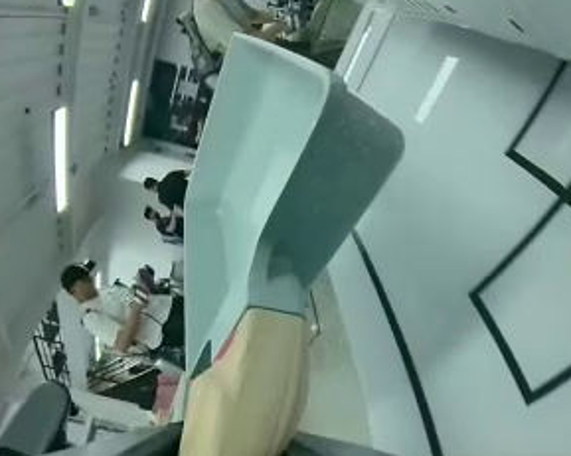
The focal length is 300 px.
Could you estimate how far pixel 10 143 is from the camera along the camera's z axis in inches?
85.36

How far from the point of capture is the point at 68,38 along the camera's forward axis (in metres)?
2.638

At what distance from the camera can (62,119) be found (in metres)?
2.417

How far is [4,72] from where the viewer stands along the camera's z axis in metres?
1.844

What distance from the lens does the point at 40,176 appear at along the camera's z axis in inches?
112.84

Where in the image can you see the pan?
[265,186]
